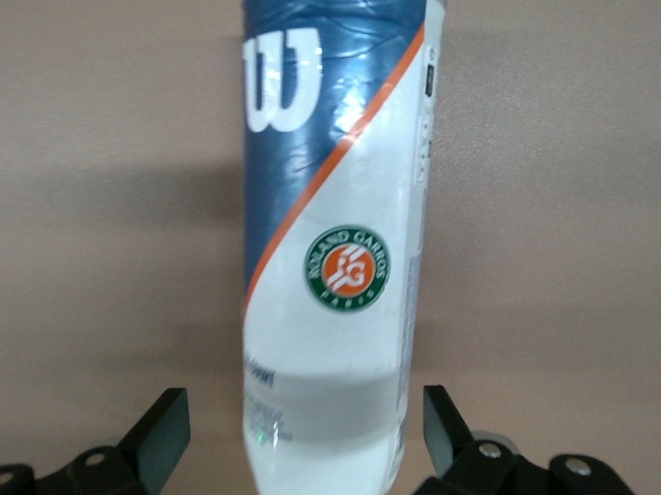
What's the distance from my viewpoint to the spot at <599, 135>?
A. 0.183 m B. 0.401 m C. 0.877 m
A
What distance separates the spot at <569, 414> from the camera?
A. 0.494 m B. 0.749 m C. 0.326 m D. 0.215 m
D
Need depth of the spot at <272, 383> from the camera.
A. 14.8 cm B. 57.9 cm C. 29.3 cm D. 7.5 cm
A
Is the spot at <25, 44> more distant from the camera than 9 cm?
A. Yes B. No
A
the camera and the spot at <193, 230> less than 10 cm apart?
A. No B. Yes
A
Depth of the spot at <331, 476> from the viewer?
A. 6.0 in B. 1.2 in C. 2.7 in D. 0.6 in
A
